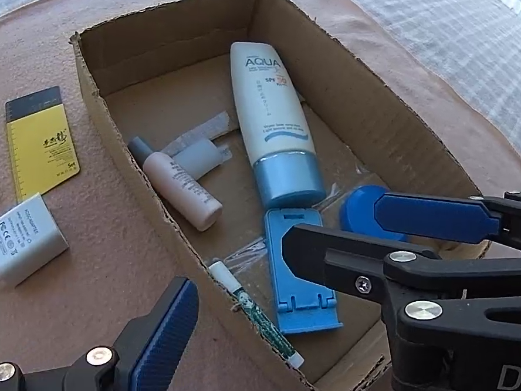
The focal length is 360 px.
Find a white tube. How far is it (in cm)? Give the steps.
Position in the image: (278, 144)
Edge pixels: (242, 133), (303, 115)
Apparent span = √((303 - 242)² + (133 - 115)²) = 64 px
Real span ≈ 4.4 cm
Distance = focal length · real span / apparent span = 360 · 4.4 / 64 = 24.8 cm
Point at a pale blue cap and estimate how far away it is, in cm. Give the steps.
Position in the image: (288, 179)
Edge pixels: (258, 189), (319, 172)
Apparent span = √((319 - 258)² + (189 - 172)²) = 63 px
Real span ≈ 4.0 cm
Distance = focal length · real span / apparent span = 360 · 4.0 / 63 = 22.9 cm
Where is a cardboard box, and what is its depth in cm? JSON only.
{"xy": [155, 67], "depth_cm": 25.5}
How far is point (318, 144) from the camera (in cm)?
27.8
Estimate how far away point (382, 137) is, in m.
0.262
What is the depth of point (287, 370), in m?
0.134
